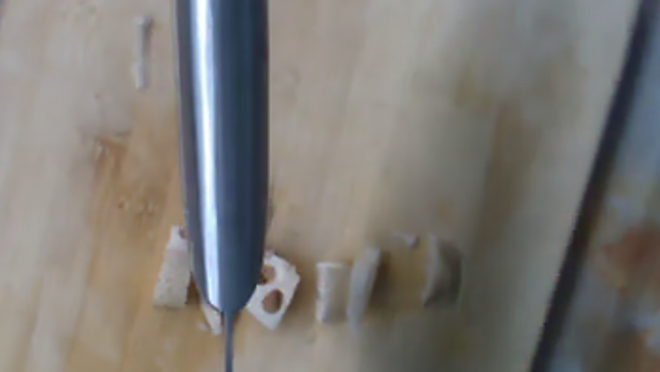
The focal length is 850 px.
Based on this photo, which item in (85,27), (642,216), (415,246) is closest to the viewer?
(85,27)

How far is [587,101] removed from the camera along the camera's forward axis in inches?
13.32

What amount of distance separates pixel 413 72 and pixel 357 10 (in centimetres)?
3.2

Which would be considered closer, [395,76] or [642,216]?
[395,76]

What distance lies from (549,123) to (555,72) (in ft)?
0.064

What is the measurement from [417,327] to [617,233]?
9.4 centimetres

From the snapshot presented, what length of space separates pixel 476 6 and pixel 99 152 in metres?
0.155

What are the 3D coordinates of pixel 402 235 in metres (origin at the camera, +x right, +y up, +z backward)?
(0.028, -0.019, -0.339)

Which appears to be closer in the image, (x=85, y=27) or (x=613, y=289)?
(x=85, y=27)

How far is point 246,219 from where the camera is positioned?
0.153 m

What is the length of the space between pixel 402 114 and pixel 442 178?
0.097 feet

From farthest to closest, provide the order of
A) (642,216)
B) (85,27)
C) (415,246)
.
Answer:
(642,216)
(415,246)
(85,27)

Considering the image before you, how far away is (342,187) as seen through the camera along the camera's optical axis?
33.5 centimetres

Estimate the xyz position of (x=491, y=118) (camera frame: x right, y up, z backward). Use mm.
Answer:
(62, 26, -336)

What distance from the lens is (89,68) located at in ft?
1.052

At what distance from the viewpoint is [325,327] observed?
13.41 inches

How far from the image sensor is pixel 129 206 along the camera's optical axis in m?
0.328

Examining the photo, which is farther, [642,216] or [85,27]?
[642,216]

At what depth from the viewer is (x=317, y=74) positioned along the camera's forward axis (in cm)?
32.9

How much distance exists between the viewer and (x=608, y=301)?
0.370 m

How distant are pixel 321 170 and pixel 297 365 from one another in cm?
7.9

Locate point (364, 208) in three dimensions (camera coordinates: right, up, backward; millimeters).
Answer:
(14, -9, -336)

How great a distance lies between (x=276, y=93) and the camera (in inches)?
12.94
